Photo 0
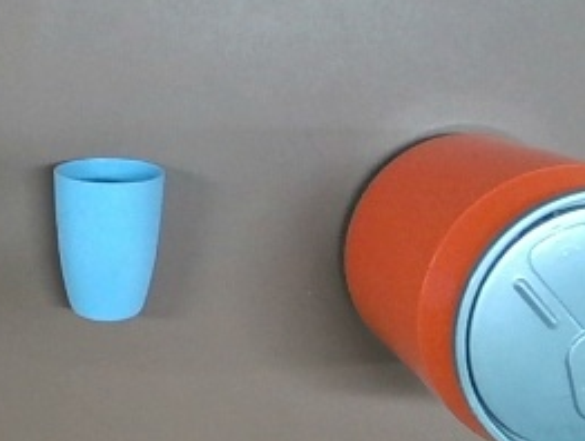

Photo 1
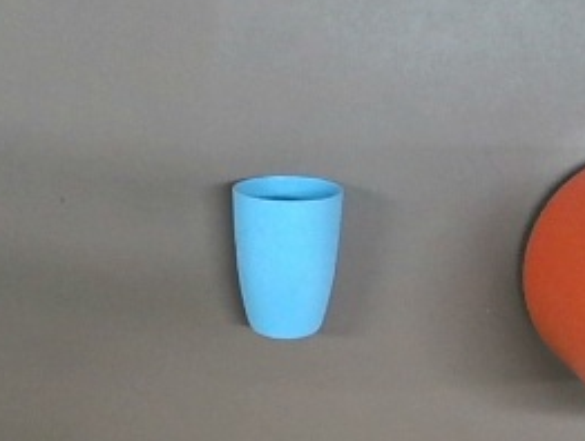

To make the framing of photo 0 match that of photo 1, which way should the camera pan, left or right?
Left.

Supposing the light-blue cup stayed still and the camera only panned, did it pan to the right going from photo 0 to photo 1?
No.

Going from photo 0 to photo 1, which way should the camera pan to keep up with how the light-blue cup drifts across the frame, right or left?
Right.

